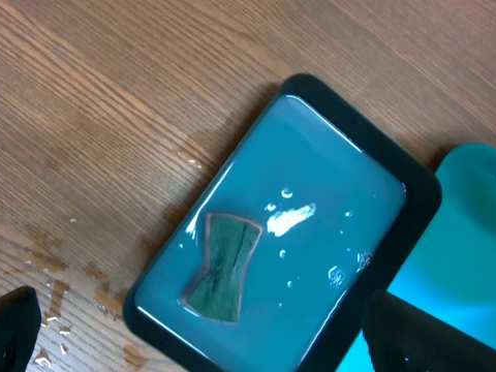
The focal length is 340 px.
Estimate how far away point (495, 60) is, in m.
0.377
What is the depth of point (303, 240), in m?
0.328
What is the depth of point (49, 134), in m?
0.304
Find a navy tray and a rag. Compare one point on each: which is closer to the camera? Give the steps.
Navy tray: at (367, 176), depth: about 34.0 cm
Rag: at (222, 267), depth: about 29.4 cm
Comparison: 29.4 < 34.0
Closer: rag
